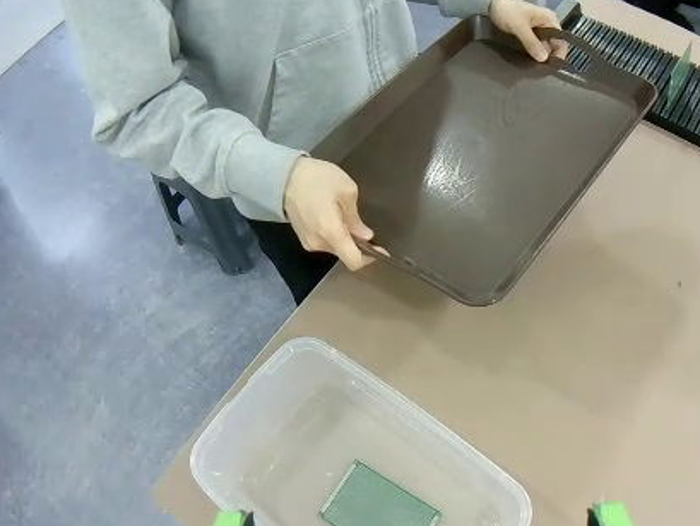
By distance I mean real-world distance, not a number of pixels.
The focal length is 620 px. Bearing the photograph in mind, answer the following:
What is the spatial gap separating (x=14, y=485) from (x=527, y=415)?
5.441 feet

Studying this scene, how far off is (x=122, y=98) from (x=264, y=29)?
0.172 meters

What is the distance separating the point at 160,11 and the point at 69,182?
75.15 inches

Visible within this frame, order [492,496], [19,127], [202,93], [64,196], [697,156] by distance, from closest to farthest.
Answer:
[492,496] < [202,93] < [697,156] < [64,196] < [19,127]

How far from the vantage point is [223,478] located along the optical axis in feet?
2.130

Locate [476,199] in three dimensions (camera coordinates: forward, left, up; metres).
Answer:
(0.672, -0.139, 0.071)

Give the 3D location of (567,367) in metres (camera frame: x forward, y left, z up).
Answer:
(0.719, -0.267, -0.126)

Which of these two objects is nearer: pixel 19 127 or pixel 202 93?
pixel 202 93

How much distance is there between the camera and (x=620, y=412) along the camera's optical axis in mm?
678

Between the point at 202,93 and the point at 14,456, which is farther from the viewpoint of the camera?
the point at 14,456

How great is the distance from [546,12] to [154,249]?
1.591 metres

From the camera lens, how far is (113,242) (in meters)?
2.070

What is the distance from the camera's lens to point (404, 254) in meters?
0.656

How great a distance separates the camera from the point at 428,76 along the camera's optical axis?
0.788 m

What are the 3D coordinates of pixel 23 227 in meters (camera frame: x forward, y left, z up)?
(2.195, 1.285, 0.167)

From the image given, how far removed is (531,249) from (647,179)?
37.5 centimetres

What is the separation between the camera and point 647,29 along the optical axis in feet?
3.375

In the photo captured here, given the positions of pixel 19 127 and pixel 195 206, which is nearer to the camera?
pixel 195 206

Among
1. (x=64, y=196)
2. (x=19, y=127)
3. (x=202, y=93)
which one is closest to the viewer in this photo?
(x=202, y=93)

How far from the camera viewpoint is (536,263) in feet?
2.628

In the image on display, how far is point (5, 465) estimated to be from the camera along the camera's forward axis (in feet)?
5.520

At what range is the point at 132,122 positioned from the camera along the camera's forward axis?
654 mm

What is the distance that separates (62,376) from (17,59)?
1.986 meters
